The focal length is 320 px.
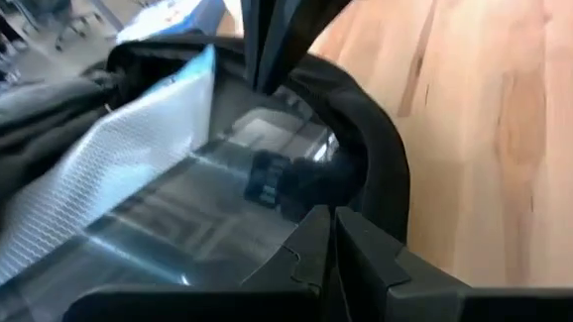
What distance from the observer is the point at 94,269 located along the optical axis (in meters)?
0.209

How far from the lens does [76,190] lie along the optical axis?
24.5 cm

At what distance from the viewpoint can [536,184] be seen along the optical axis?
7.48 inches

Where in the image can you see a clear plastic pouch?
(179, 210)

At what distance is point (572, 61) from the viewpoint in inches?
9.03

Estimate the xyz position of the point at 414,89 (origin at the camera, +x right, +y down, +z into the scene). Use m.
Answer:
(0.112, -0.062, 0.275)

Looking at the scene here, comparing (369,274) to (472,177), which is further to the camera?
(472,177)

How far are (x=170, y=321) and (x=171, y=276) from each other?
18.2 centimetres

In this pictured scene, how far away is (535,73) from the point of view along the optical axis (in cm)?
23.6

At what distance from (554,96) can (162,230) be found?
0.291 metres

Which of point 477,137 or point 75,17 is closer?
point 477,137

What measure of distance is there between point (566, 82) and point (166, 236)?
0.303m

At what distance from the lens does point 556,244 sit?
168mm

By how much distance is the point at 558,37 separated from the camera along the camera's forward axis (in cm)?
24.7

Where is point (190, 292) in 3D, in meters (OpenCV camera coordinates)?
(-0.010, 0.014, 0.034)

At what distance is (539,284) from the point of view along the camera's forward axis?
161mm

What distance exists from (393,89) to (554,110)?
120 mm

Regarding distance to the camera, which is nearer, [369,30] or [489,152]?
[489,152]
